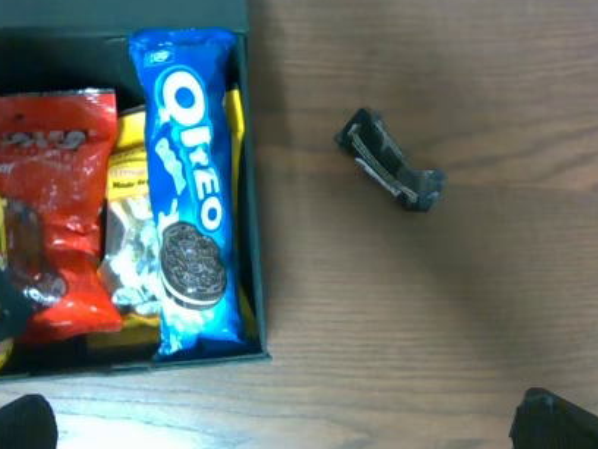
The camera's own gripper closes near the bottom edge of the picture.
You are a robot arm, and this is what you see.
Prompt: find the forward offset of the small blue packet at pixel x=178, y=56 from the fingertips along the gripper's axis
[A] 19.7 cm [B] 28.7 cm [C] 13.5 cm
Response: [A]

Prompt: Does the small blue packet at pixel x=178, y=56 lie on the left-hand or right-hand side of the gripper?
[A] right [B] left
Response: [B]

